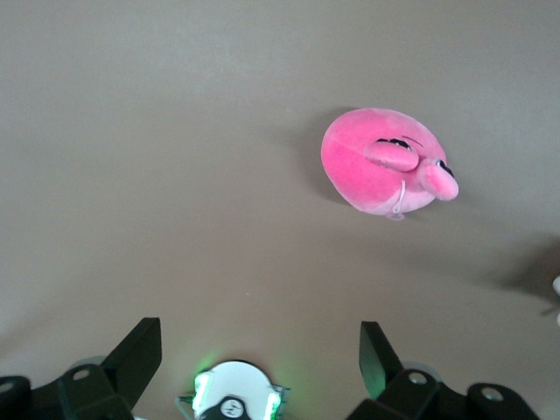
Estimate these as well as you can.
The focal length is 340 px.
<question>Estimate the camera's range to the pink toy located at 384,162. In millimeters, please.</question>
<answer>roughly 397 millimeters</answer>
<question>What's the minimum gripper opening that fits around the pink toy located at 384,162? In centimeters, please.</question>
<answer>roughly 15.7 centimeters</answer>
